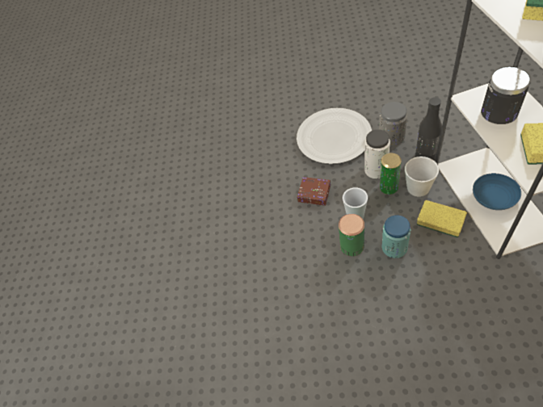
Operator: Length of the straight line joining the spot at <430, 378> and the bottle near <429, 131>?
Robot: 2.1 feet.
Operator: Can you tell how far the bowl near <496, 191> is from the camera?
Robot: 4.3 feet.
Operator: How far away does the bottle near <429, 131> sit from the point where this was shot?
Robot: 4.3 feet.
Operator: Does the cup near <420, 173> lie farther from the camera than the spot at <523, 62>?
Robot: No.
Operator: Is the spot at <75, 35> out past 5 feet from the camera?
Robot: Yes.
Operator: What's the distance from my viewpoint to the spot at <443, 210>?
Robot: 4.2 feet.
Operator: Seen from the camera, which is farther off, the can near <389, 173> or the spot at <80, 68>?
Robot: The spot at <80, 68>.
